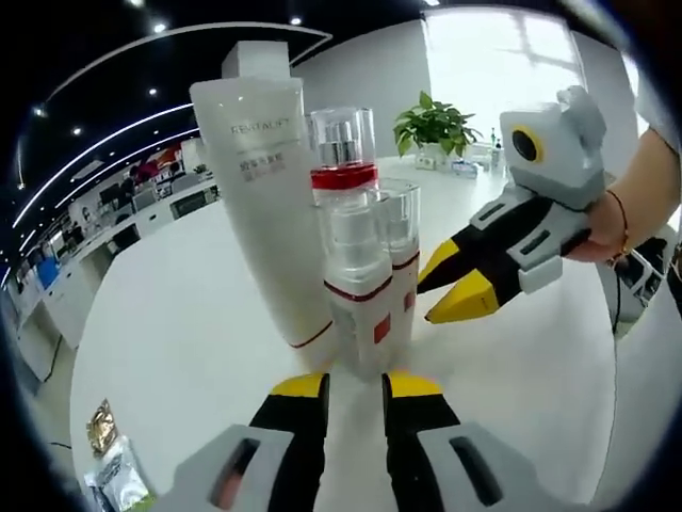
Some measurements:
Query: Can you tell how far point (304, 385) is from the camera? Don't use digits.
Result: nine centimetres
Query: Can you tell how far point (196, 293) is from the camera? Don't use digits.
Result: twenty-five centimetres
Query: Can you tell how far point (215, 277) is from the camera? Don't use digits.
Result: twenty-eight centimetres
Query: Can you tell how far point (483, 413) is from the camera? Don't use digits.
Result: eleven centimetres
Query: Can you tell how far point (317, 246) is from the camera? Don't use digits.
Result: twelve centimetres
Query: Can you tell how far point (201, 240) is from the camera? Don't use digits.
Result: forty-two centimetres
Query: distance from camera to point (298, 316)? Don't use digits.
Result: thirteen centimetres
